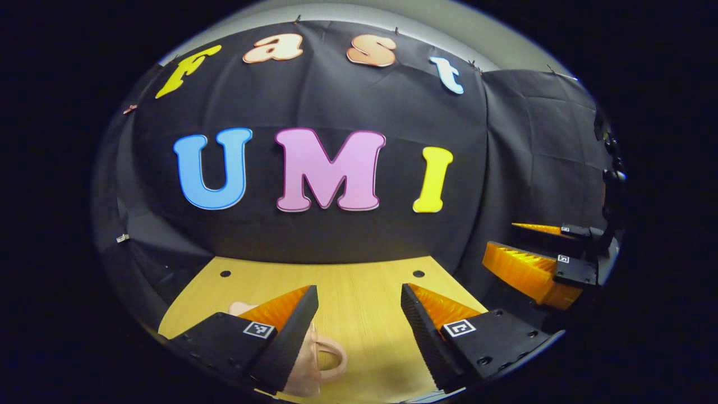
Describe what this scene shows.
A wide fisheye view looks over a light wooden table, with a pale pinkish mug partly hidden behind the black and orange gripper fingers. Behind the table hangs a black cloth with colourful letters spelling "Fast UMI". More orange and black finger-like parts can be seen at the right side.

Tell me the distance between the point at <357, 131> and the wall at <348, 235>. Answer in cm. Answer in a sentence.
The distance is about 41.9 centimeters.

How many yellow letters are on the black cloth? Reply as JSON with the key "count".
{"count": 2}

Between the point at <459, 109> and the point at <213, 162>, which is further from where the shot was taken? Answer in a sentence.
The point at <459, 109> is more distant.

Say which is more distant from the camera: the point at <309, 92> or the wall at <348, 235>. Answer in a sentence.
It would be the wall at <348, 235>.

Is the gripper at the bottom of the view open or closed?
The gripper is open.

